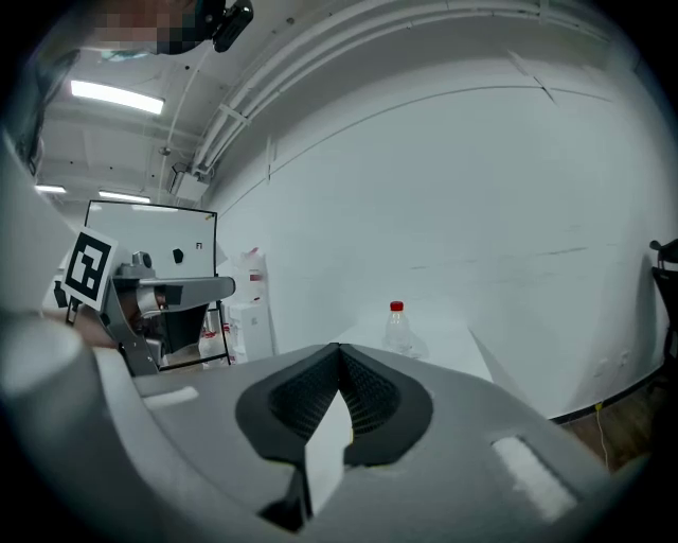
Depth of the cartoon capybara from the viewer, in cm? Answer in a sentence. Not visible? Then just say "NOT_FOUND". NOT_FOUND
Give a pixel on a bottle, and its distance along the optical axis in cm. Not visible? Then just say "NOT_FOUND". (396, 329), 34.9 cm
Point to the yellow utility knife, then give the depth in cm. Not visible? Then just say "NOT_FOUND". NOT_FOUND
